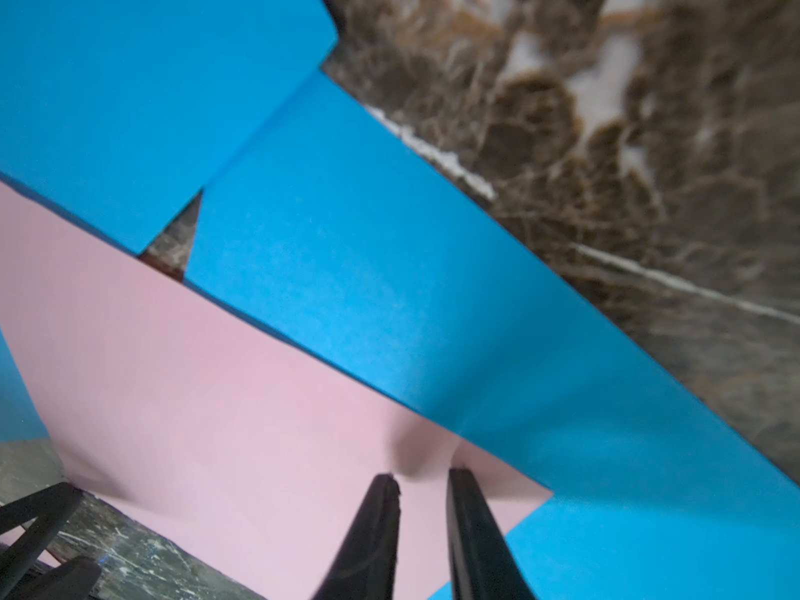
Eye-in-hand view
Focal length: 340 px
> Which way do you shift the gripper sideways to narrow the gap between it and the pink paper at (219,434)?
Left.
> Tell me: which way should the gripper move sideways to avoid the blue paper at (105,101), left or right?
Right.
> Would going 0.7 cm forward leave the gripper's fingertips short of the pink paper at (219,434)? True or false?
True.
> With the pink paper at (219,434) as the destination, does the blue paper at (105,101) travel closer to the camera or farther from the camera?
Farther.
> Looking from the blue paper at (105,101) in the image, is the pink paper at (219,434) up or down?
Down.
